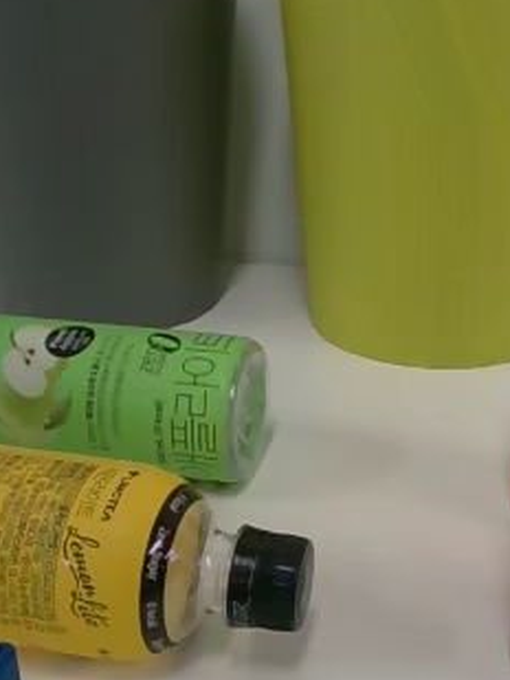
The yellow-label bottle at (23,542) to the point at (84,397), how far? Answer in cm. Answer in a sentence.
I'd say 11.1 cm.
Let me know the depth of the yellow-label bottle at (23,542). Answer in cm. Tell me briefly.
Estimated at 25.9 cm.
Which one's nearer, the point at (161,271) or the point at (84,397)? Answer in a sentence.
The point at (84,397) is in front.
